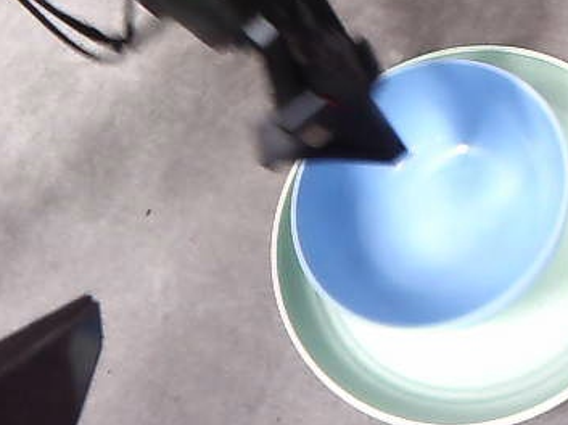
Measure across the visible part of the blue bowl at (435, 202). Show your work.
True size ≈ 13.3 cm
Opposite edges: (341, 305), (536, 93)
Size in pixels = √((536 − 341)² + (305 − 93)²) = 288 px
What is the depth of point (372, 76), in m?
0.32
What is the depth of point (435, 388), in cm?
34.9
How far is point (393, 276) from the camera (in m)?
0.37
